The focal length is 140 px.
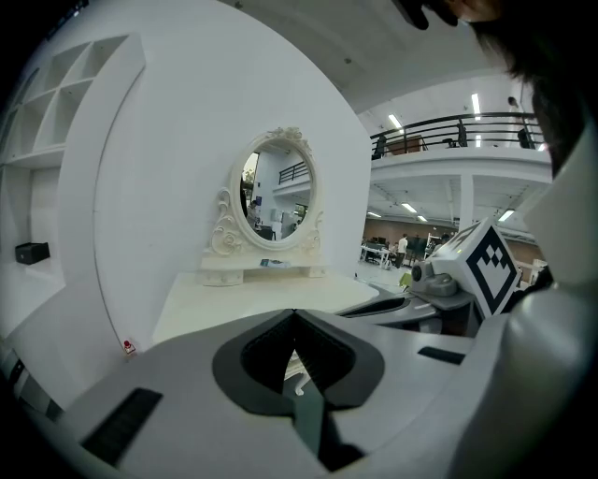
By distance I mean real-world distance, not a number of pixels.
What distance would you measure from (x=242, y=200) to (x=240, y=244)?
0.218m

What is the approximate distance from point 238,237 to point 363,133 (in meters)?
1.463

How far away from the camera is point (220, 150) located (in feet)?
1.885

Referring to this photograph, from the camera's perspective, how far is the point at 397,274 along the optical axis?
4.168m

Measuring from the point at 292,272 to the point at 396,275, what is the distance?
485.1 cm

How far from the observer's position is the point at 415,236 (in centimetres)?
481.7

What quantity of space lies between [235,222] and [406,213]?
6203 millimetres

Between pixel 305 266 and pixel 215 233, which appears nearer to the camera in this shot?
pixel 215 233

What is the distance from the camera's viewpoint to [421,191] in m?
3.210

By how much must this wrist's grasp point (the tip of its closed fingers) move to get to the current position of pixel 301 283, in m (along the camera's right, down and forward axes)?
(0.016, 0.177, 0.607)

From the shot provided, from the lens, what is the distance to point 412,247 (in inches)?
189.38

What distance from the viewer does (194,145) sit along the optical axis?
511 mm

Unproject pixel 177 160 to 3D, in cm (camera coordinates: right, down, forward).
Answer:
(-55.3, -36.7, 48.8)

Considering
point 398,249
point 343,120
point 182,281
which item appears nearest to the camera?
point 182,281

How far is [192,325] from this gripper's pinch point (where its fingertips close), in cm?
40.3

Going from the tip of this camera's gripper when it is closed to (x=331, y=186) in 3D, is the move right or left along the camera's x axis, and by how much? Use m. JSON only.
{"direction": "right", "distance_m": 0.235}

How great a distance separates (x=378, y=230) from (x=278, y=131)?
5.991 metres

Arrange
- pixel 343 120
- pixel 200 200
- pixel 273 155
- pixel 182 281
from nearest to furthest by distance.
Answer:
1. pixel 182 281
2. pixel 200 200
3. pixel 273 155
4. pixel 343 120

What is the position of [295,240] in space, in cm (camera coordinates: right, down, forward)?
(-0.6, 1.1, 83.0)

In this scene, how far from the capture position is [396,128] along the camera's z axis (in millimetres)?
2426

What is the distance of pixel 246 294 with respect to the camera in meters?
0.526

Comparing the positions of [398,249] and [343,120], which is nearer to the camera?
[343,120]

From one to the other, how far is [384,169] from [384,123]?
3027 mm

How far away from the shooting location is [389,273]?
169.34 inches

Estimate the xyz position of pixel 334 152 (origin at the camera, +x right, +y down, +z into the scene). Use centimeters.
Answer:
(28.2, -63.5, 92.4)

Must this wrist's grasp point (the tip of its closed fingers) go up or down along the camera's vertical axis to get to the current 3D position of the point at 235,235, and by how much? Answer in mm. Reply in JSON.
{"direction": "up", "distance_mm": 71}

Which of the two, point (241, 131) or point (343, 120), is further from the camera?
point (343, 120)
